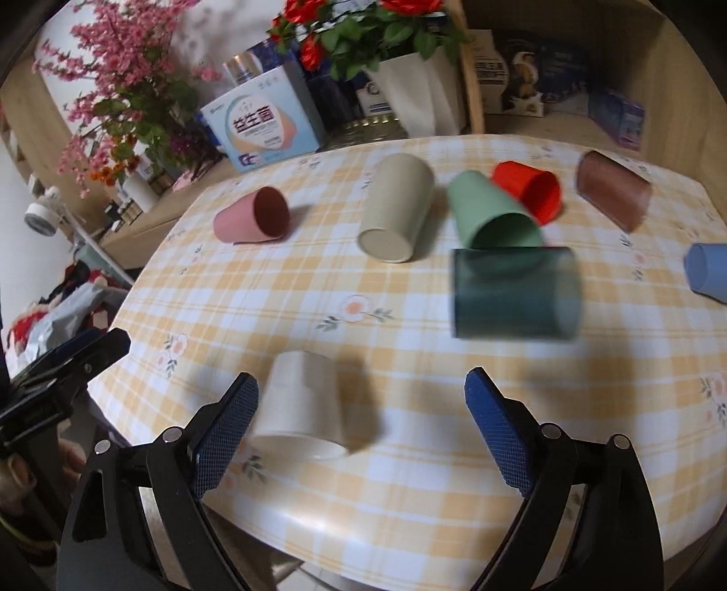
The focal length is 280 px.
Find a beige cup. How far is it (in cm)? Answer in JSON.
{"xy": [402, 185], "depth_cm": 25.2}
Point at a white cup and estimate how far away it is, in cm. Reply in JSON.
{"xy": [299, 419], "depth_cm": 15.6}
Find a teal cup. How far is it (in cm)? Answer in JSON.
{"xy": [480, 206], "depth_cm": 19.7}
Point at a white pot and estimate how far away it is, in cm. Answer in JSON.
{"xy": [422, 91], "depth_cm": 36.2}
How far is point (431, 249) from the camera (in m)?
0.273
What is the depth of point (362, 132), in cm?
58.8
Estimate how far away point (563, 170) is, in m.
0.291
